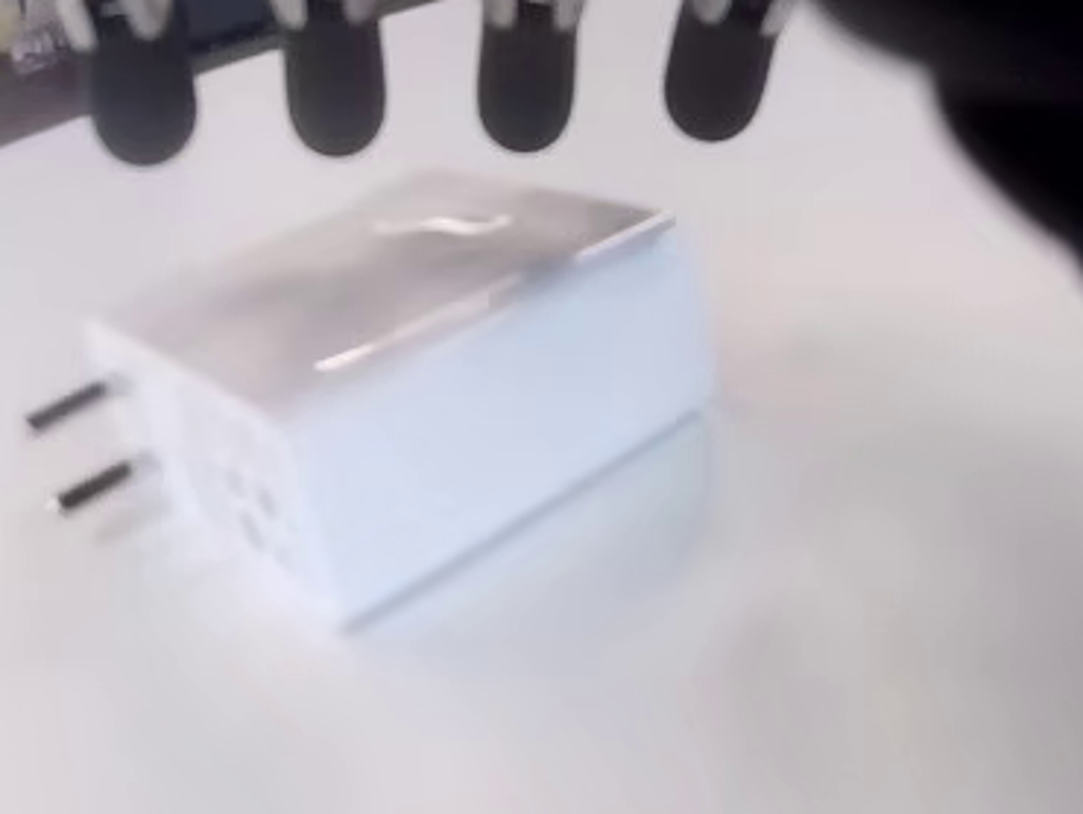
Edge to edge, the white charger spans 71 mm.
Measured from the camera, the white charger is 127 mm away.
